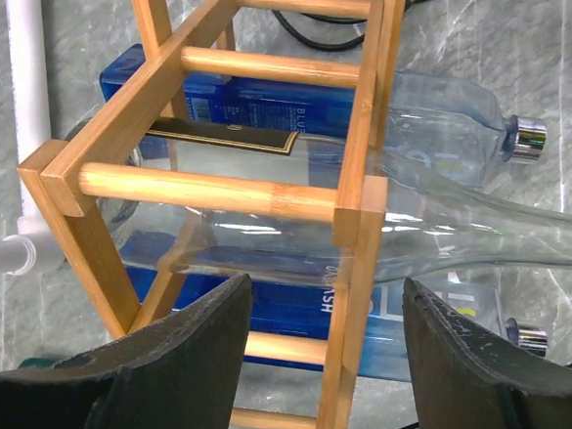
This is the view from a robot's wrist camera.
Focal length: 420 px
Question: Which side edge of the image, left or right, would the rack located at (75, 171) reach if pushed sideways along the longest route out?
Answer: right

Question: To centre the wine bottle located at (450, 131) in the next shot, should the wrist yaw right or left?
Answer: right

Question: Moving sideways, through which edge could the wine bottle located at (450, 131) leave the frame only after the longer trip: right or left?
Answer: left

